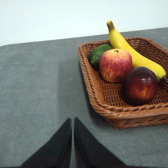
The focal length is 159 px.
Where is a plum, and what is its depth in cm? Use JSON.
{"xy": [140, 85], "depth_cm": 26.3}
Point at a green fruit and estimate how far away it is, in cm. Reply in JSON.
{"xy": [98, 54], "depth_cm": 38.7}
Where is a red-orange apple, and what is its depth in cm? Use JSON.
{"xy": [115, 64], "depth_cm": 32.1}
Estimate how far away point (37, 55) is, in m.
0.57
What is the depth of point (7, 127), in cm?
28.5
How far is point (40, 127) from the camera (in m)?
0.28
